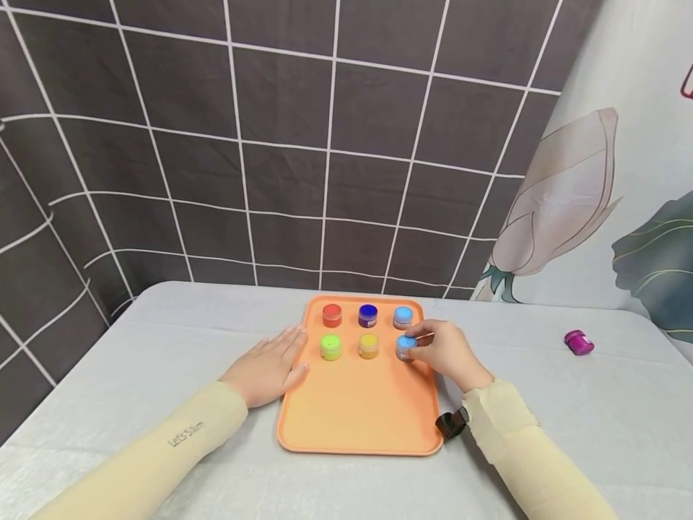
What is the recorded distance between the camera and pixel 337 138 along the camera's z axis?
49.4 centimetres

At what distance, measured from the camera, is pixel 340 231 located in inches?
23.45

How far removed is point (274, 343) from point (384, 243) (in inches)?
10.22

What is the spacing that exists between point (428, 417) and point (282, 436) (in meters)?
0.198

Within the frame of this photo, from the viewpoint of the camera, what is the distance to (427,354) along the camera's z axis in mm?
473

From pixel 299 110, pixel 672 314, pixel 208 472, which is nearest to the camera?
pixel 208 472

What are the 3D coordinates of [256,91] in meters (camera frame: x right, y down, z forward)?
(-0.117, -0.246, 0.457)

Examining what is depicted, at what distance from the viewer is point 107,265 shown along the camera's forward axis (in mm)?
633

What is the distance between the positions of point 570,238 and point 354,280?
1.313 ft

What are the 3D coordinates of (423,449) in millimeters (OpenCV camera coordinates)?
(100, 271, 428)

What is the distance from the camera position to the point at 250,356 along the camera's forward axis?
49.6 cm

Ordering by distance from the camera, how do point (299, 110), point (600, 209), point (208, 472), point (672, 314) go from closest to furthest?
point (208, 472)
point (299, 110)
point (600, 209)
point (672, 314)

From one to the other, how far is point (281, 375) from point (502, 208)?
44.3 cm

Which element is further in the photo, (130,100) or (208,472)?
(130,100)

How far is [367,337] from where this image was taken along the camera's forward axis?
1.783 ft

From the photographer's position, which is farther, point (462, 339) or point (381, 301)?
point (381, 301)

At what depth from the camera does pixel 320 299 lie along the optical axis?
0.649 metres

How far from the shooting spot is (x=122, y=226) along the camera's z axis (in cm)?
61.0

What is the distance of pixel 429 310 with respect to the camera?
0.646 metres

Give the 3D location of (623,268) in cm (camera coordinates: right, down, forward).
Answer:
(53.2, 1.8, 60.8)

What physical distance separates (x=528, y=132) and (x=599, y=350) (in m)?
0.441

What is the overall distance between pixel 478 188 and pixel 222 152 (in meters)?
0.389

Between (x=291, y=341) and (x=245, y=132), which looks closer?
(x=245, y=132)
